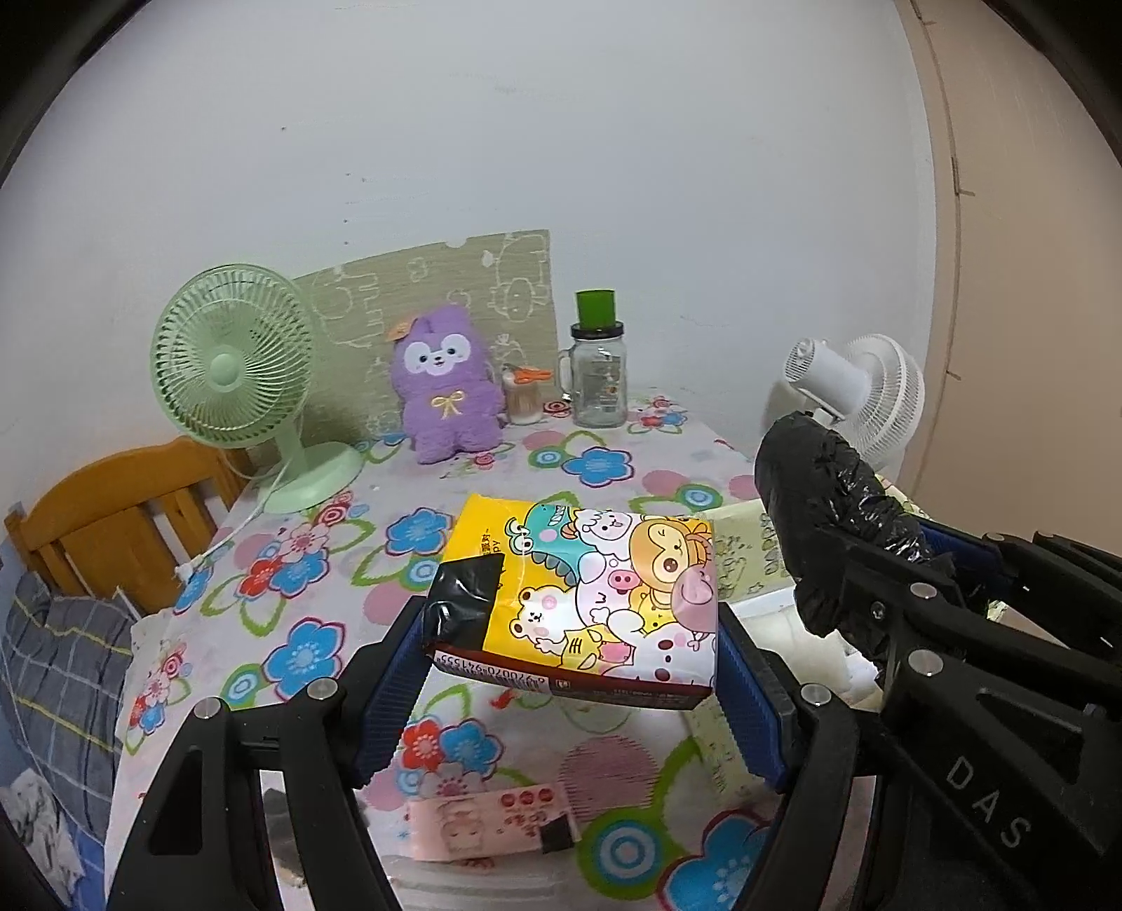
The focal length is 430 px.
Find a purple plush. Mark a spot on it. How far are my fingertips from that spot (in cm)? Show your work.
Where the fingertips would meet: pixel (565, 602), depth ≈ 13.1 cm
Purple plush: pixel (438, 374), depth ≈ 53.5 cm
Forward = object depth - fingertip depth = 53.5 - 13.1 = 40.4 cm
Right of the fingertips ≈ -16.6 cm
Down from the fingertips ≈ -18.6 cm
Total distance = √(forward² + right² + down²) = √(40.4² + (-16.6)² + (-18.6)²) = 47.5 cm
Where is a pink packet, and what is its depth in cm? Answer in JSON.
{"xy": [531, 817], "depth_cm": 18.5}
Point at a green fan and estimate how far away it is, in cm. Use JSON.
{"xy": [231, 346], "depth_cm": 33.3}
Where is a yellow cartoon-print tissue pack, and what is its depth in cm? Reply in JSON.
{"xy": [559, 599], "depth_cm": 10.5}
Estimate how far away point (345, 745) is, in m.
0.061
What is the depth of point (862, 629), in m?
0.094
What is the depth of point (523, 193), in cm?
53.3
